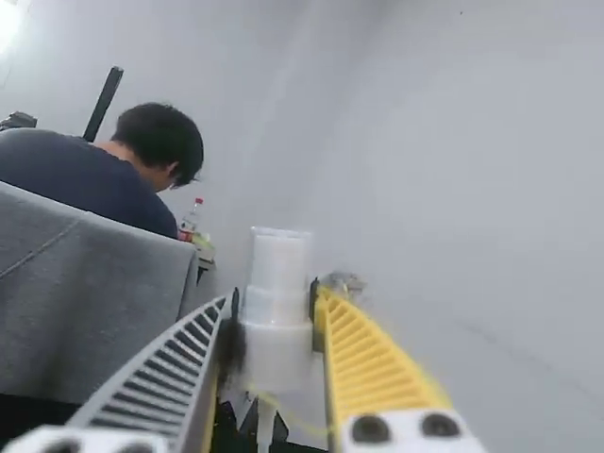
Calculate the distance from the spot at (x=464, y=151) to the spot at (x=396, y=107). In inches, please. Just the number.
14.5
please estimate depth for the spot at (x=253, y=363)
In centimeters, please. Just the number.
12.3
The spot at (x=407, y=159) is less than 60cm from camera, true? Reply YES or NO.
NO
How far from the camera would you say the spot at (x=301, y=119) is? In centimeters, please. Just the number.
189.4
